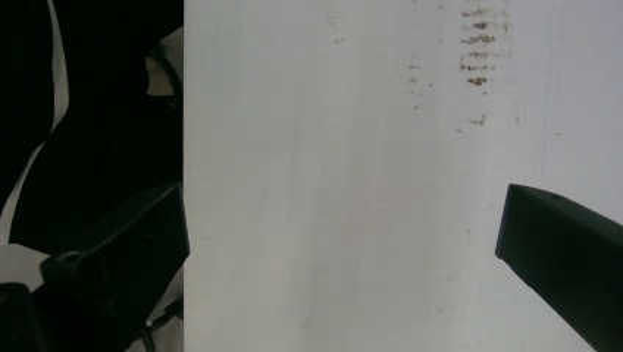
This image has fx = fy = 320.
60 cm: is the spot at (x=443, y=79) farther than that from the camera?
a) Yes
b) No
b

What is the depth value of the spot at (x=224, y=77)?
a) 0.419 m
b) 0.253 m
b

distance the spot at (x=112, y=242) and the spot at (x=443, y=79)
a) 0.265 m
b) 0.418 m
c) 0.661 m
a

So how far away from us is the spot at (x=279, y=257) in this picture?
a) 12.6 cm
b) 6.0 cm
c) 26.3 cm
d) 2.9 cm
c

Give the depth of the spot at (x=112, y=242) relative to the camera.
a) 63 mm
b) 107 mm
a

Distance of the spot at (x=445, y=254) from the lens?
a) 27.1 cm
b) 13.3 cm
a

